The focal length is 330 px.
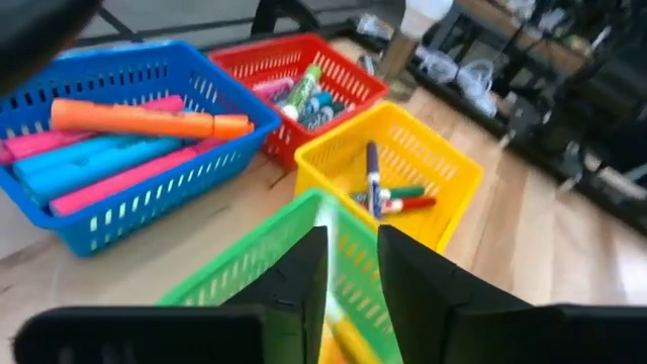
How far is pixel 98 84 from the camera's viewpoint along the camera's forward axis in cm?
22.1

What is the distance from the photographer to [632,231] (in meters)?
0.47

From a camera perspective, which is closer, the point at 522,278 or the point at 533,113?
the point at 522,278

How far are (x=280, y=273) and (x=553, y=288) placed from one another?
34.6 cm

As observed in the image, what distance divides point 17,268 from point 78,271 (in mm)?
26

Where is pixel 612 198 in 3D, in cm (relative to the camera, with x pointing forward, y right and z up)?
(46.5, 41.2, -2.0)

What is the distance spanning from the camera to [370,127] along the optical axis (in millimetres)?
310

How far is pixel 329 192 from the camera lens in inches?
8.21

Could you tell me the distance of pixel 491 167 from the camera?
439 mm

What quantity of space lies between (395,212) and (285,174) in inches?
4.08

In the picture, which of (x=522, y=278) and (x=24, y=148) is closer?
(x=24, y=148)

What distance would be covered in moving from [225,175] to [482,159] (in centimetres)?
35.5

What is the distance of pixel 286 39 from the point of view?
13.20 inches

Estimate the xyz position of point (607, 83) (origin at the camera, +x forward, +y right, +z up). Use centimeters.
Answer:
(39.8, 34.6, 12.5)

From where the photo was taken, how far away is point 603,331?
0.04m

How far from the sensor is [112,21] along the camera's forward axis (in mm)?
1820

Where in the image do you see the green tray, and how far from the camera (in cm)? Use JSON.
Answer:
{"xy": [253, 253], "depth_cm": 17.1}

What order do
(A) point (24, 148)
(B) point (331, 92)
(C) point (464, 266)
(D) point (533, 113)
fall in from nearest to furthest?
(A) point (24, 148) < (C) point (464, 266) < (B) point (331, 92) < (D) point (533, 113)
